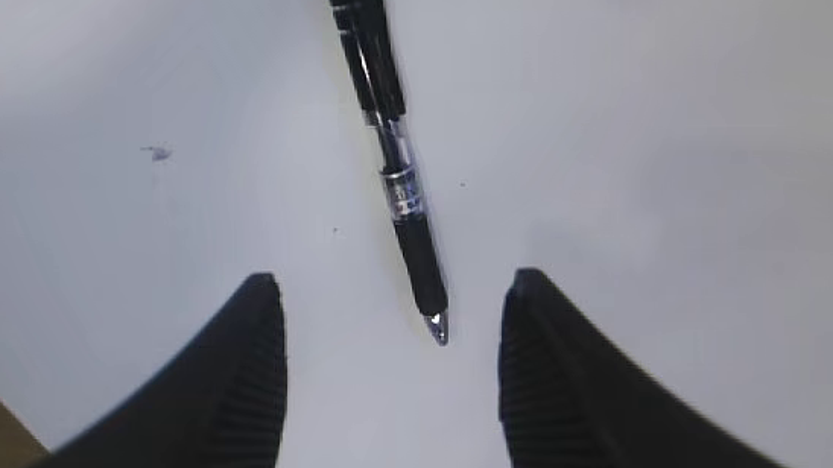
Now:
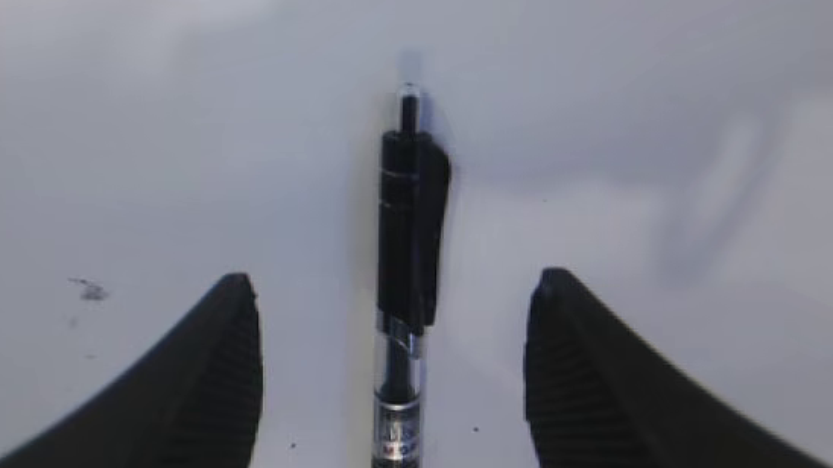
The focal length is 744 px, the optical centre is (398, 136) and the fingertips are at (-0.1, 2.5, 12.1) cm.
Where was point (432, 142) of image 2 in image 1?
out of view
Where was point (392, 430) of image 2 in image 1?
[398, 193]
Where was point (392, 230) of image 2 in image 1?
[353, 51]
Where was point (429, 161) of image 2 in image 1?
out of view
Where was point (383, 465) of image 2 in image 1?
[401, 221]
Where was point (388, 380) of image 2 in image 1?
[385, 158]
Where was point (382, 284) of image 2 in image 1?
[359, 92]
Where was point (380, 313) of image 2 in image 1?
[365, 112]
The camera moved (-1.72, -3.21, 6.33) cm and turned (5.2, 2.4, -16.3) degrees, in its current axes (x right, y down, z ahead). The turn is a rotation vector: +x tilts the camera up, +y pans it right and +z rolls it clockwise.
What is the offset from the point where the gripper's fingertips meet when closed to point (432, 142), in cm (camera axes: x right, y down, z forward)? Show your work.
Match in image 1: out of view, so can't triangulate
Depth by eye ≈ 16.7 cm
Right of the camera = (x - centre x) × depth / focal length = (432 - 398) × 16.7 / 744 = 0.8 cm
Down from the camera = (y - centre y) × depth / focal length = (142 - 136) × 16.7 / 744 = 0.1 cm
From the fingertips = (right, down, depth) - fingertips = (0.8, 0.1, 16.7) - (-0.1, 2.5, 12.1) = (0.9, -2.4, 4.6) cm
Between the fingers? no
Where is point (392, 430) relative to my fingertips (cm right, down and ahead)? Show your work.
Match in image 1: (398, 193)
Lens distortion: small
Without the rotation = (398, 193) rotated by (-5.2, -2.4, 16.3) degrees = (341, 254)
Parallax in y = 254 - 430 = -176 px
Pixels from centre = 254 - 136 = 118 px
Depth = (focal length × move down - pixels from centre × move ahead) / parallax = (744 × (-3.21) - 118 × 6.33) / (-176) = (-2388.24 - 746.94) / (-176) = -3135.18 / (-176) = 17.8 cm
Right of the camera = (x - centre x) × depth / focal length = (392 - 398) × 17.8 / 744 = -0.1 cm
Down from the camera = (y - centre y) × depth / focal length = (430 - 136) × 17.8 / 744 = 7.0 cm
From the fingertips = (right, down, depth) - fingertips = (-0.1, 7.0, 17.8) - (-0.1, 2.5, 12.1) = (0.0, 4.5, 5.7) cm
Between the fingers? no
